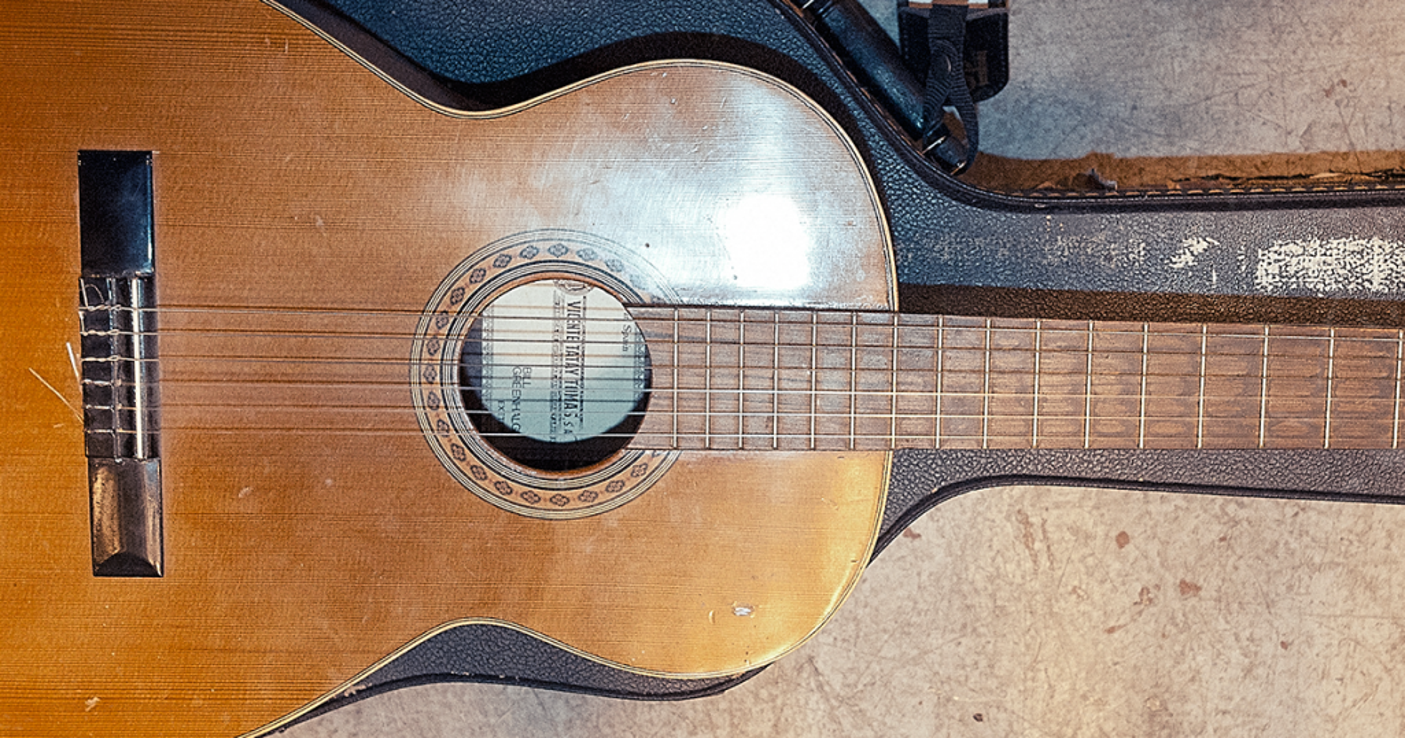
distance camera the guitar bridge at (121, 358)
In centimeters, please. 40.8cm or so.
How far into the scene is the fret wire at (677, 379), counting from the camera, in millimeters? It's about 426mm away.
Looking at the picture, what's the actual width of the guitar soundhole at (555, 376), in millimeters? I'd put it at 88mm.
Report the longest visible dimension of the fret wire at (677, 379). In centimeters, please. 5.9cm or so.
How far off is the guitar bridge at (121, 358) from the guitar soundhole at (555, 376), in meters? Straight line: 0.177m.
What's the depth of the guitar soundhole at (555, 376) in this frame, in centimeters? Somewhere near 45.9cm.
